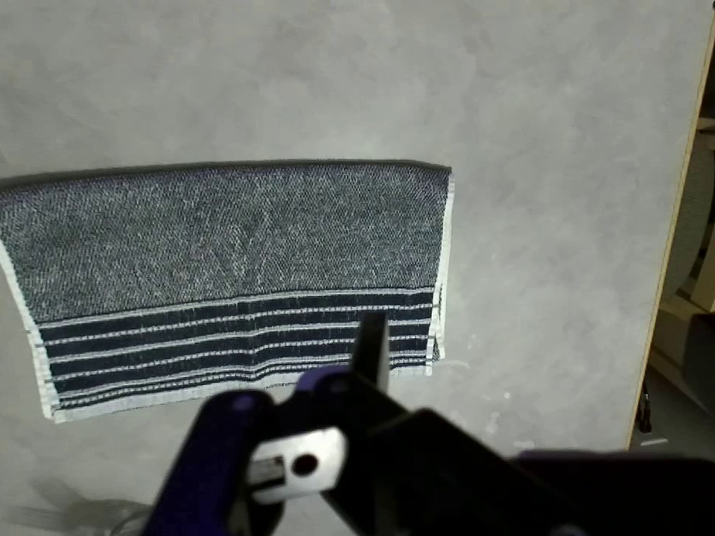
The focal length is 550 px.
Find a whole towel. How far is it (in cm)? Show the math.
Pixel: (221, 238)
Edges: (15, 302), (448, 248)
Size in pixels = sqrt((448 - 15)^2 + (302 - 248)^2) = 436 px
Real size ≈ 41.6 cm
Depth = focal length * real size / size in pixels = 550 * 41.6 / 436 = 52.5 cm
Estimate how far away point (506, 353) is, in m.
0.687
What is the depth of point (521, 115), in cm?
57.4
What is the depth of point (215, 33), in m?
0.471
